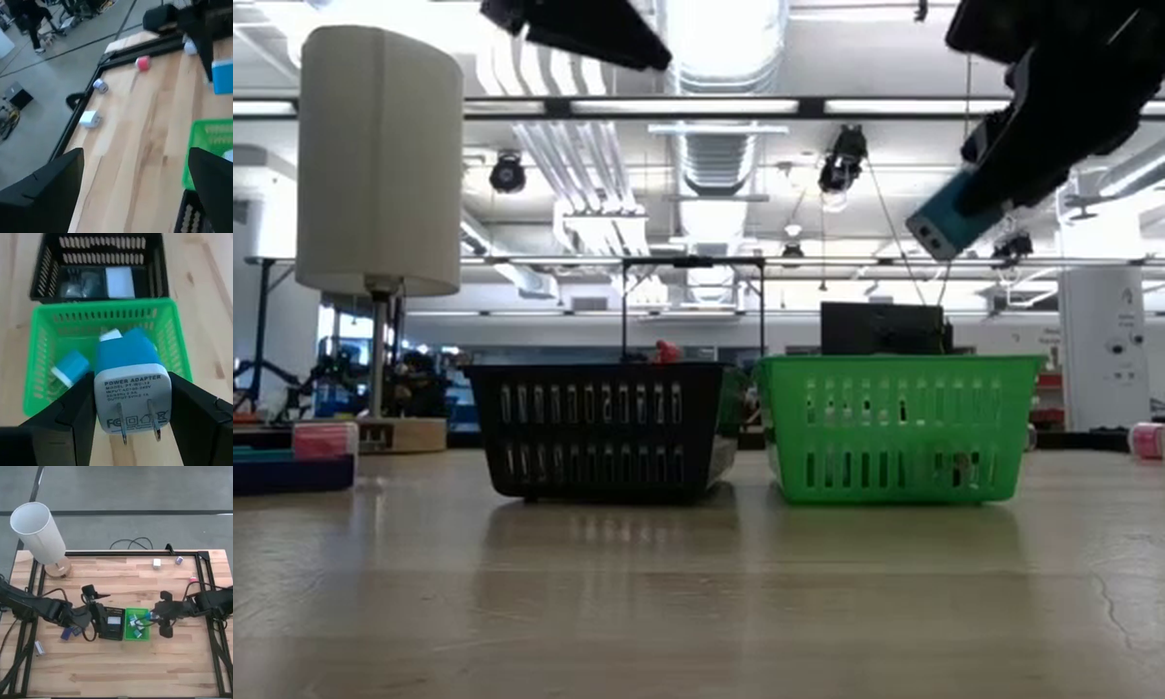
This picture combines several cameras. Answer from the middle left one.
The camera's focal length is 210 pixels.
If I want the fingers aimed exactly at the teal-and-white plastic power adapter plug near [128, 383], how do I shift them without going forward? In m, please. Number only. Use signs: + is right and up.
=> -0.005, 0.012
